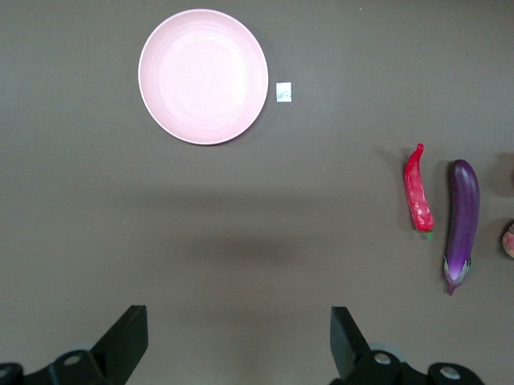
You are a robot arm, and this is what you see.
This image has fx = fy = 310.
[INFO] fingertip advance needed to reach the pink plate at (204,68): 0.349 m.
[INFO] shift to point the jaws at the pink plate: 0.078 m left, 0.235 m up.
